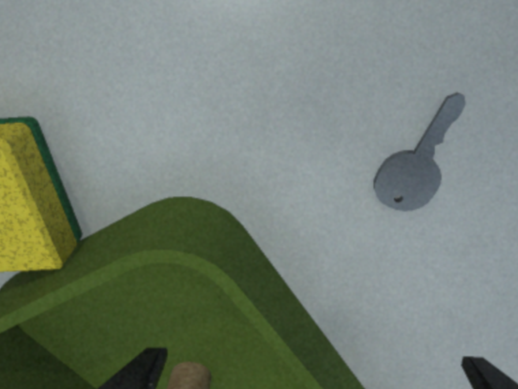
How much approach distance remains between the fingertips and the tray @ (191,330), in m? No need to be exact. -> approx. 0.07 meters
Along the approach axis only, how far from the fingertips to the key @ (417,164), in m? No need to be exact. -> approx. 0.05 meters
To get my fingers lined up with the point at (285,191), which way and how far do I move sideways, in m? No need to be exact. -> 0.01 meters left
Relative to the gripper, where exactly is the point at (316,53): left/right, above/below, ahead/behind, in m? No need to be exact. -> 0.00 meters right; 0.10 meters up; 0.05 meters forward
What's the left-right separation from the fingertips to the tray @ (191,330), in m? No need to be exact. -> 0.06 meters left
